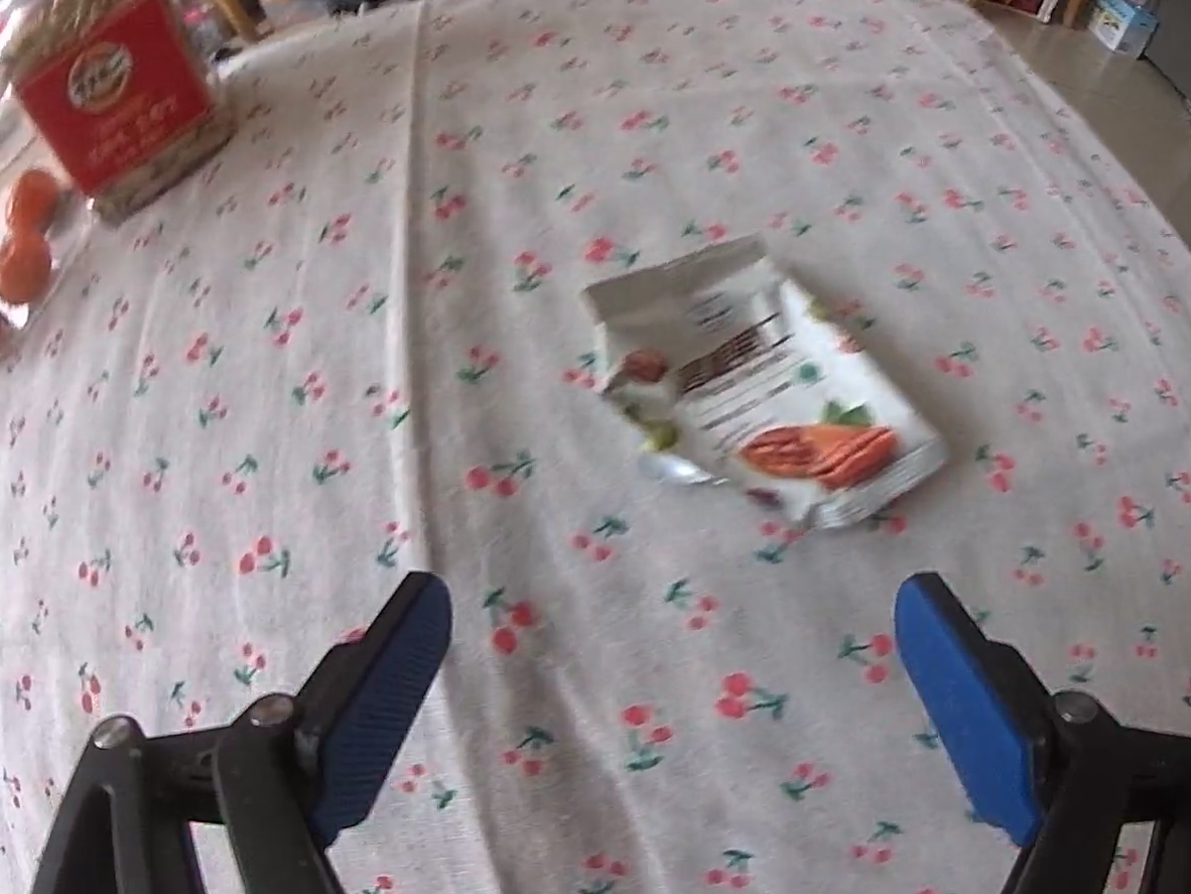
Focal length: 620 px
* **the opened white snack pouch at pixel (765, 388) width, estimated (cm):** 9.4
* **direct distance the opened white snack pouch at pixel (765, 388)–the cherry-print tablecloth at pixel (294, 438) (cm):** 14.7
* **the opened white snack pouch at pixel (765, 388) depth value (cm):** 18.7
